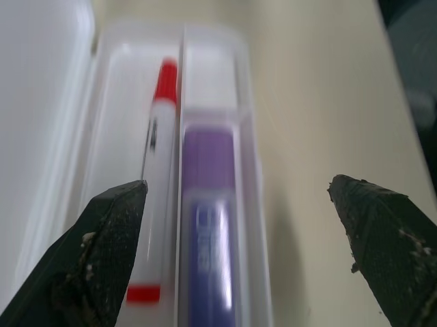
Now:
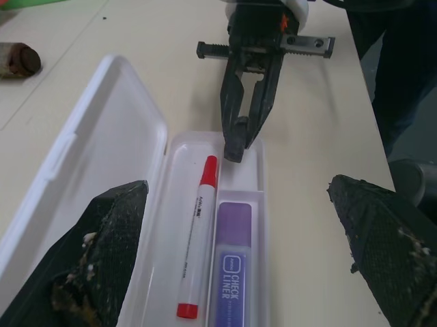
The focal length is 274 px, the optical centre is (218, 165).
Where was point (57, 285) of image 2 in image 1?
on the gripper
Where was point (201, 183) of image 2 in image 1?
[155, 100]
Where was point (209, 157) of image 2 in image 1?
[165, 58]
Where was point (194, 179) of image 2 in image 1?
[144, 93]
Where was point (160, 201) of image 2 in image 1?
[92, 129]
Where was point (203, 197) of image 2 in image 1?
[159, 120]
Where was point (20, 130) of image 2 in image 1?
out of view
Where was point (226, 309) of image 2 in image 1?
[205, 286]
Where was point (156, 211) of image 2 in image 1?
[86, 144]
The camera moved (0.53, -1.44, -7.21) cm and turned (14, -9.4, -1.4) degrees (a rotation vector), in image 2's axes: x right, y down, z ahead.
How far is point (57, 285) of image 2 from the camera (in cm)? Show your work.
Match in image 1: it moves with the camera, so can't triangulate
Depth: about 5.4 cm
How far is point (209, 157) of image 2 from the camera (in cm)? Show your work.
Match in image 1: (165, 58)
Lens distortion: small
With the camera's turn undone = (165, 58) rotated by (-14, 9.4, 1.4) degrees = (214, 130)
Shift in y = 130 - 157 = -27 px
Pixels from centre = 130 - 165 = -35 px
Depth = (focal length * move down - pixels from centre * move ahead) / shift = (274 * (-1.44) - (-35) * (-7.21)) / (-27) = (-394.56 - 252.35) / (-27) = -646.91 / (-27) = 24.0 cm
